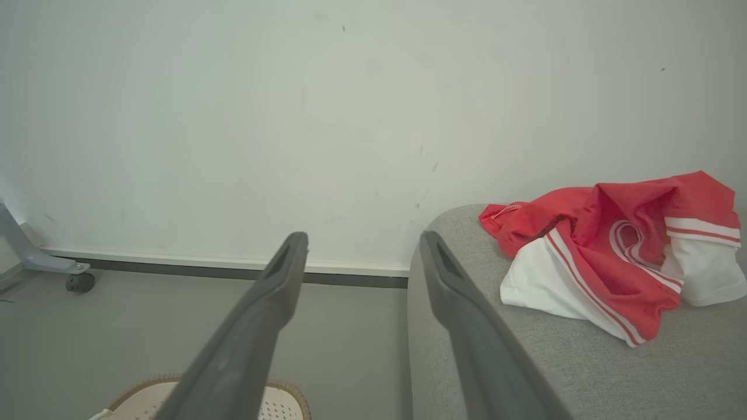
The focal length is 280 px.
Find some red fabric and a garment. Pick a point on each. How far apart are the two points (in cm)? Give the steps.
Red fabric: pixel (582, 210), depth ~ 28.4 cm
Garment: pixel (621, 248), depth ~ 27.7 cm
Offset across the image ~ 5.4 cm
Depth offset = 28.4 - 27.7 = 0.7 cm
Distance = sqrt(offset across the image**2 + depth offset**2) = sqrt(5.4**2 + 0.7**2) = 5.4 cm
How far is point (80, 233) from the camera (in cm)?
77.5
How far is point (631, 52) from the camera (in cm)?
45.0
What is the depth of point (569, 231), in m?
0.290
